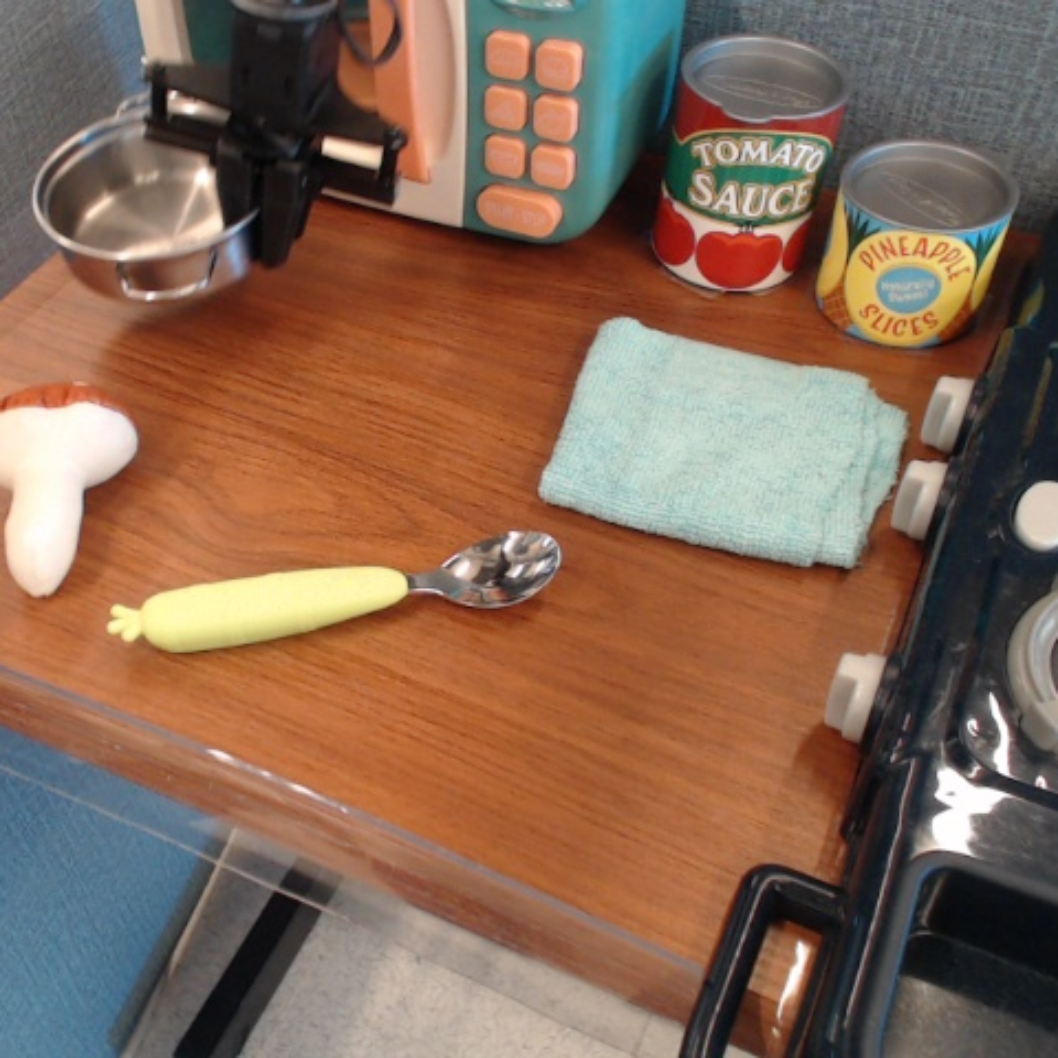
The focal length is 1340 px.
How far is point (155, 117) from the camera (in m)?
0.512
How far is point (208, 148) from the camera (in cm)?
51.4
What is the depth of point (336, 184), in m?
0.510
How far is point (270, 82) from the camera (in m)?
0.480
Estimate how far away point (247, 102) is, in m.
0.488
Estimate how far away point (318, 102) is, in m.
0.503
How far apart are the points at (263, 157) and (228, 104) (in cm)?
2.5
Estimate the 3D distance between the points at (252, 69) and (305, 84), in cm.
2.0
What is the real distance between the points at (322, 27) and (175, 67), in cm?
6.4
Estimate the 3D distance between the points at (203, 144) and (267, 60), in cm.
5.2
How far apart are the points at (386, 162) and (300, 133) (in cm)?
3.3
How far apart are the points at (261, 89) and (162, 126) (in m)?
0.051
